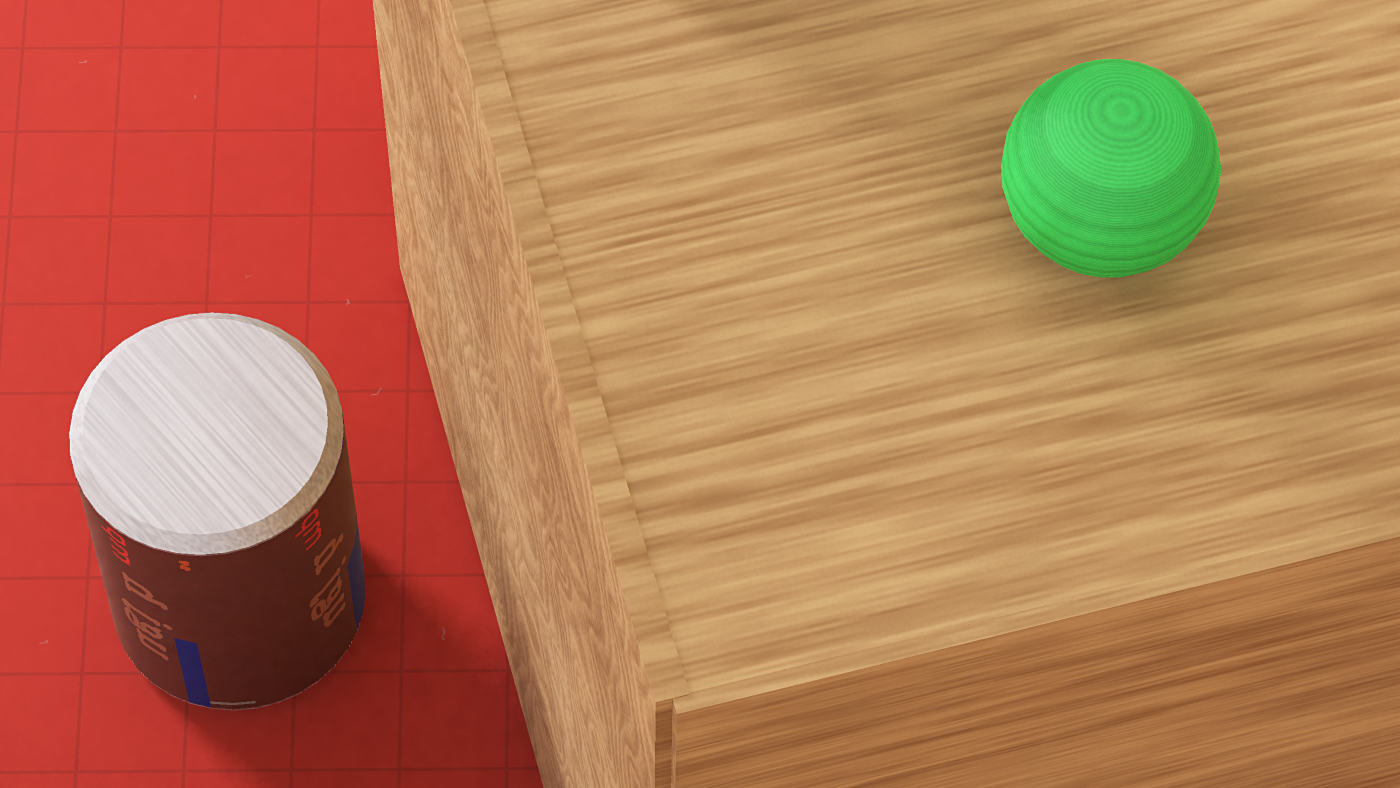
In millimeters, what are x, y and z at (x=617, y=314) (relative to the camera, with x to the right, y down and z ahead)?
(-18, -17, 893)

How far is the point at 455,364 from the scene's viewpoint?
45.10 inches

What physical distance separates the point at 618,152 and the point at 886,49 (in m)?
0.066

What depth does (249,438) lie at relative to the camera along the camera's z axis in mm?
1115

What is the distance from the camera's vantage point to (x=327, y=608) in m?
1.166

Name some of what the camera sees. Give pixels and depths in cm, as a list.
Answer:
- can (221, 509): 110.5 cm

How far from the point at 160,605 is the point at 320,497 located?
0.199 feet

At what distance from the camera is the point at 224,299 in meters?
1.262

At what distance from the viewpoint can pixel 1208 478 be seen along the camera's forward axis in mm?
876

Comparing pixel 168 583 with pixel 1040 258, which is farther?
pixel 168 583

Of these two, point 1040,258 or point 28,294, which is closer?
point 1040,258

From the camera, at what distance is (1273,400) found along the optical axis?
886 mm

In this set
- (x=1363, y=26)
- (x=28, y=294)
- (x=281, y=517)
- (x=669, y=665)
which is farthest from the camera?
(x=28, y=294)

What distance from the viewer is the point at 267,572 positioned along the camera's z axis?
3.681ft

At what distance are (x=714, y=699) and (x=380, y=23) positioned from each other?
0.335 metres

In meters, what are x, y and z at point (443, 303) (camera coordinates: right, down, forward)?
(-0.070, -0.025, 1.138)

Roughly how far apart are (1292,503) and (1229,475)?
0.014 m

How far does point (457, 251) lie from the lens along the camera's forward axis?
105.8 cm
